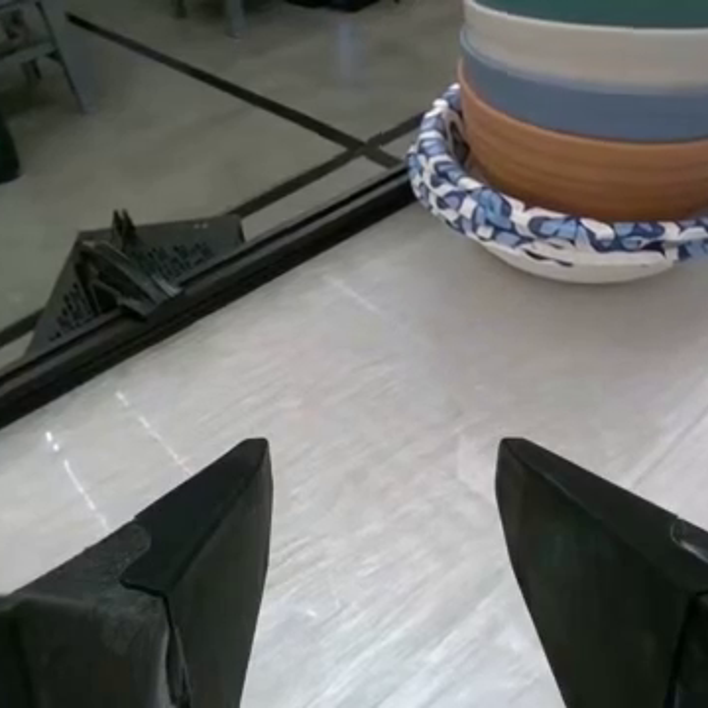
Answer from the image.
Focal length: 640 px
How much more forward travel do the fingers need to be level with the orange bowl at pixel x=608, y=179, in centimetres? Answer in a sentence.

The forward offset of the orange bowl at pixel x=608, y=179 from the gripper's fingertips along the tool axis is 17.5 centimetres.

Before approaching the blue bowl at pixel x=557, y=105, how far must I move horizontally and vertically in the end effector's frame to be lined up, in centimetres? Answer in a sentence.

Aligning the claw with the blue bowl at pixel x=557, y=105 in the gripper frame takes 8.2 centimetres right and 6.3 centimetres up.

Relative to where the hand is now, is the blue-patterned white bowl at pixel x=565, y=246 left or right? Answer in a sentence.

To bring the tool in line with the blue-patterned white bowl at pixel x=565, y=246, nudge it right.

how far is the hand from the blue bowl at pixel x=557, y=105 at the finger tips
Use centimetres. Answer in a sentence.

Distance from the claw tips to the blue bowl at pixel x=557, y=105 is estimated at 20.3 centimetres.

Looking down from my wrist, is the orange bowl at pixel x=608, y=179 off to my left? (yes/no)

no

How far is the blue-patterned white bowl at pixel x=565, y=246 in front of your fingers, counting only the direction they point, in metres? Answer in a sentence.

The axial distance from the jaws to the blue-patterned white bowl at pixel x=565, y=246 is 0.172 metres.

